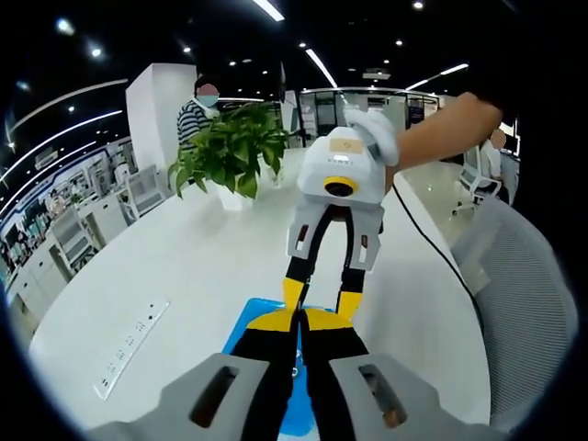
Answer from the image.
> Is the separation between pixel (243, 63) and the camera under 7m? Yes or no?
yes
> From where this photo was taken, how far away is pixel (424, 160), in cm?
22cm
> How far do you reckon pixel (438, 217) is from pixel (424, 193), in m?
0.76m
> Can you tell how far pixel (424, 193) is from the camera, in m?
2.54m
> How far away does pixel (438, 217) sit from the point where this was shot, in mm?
1932mm
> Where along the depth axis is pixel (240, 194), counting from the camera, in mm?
563mm
